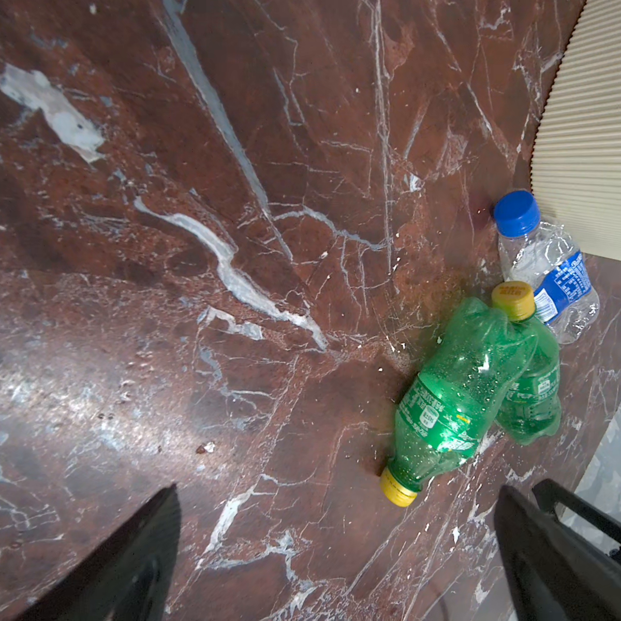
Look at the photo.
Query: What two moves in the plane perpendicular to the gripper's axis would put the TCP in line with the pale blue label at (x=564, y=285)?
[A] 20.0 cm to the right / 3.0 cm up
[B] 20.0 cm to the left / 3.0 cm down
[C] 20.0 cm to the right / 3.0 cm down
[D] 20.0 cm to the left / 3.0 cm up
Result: C
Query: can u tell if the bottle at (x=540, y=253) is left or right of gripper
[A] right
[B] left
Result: A
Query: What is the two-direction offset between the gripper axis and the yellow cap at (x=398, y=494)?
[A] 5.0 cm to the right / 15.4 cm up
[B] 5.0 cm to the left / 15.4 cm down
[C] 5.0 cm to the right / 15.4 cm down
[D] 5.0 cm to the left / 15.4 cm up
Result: C
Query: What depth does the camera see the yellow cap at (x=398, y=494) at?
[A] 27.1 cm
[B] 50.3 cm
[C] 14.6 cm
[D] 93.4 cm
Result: A
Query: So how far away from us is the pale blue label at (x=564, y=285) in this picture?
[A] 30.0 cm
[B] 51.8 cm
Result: A
